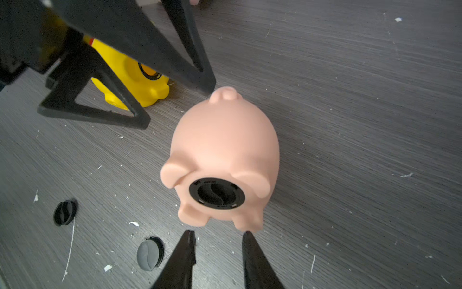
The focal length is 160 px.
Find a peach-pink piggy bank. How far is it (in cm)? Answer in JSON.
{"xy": [220, 169], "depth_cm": 9.8}
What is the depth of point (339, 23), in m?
0.249
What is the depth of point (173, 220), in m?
0.219
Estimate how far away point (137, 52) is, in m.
0.070
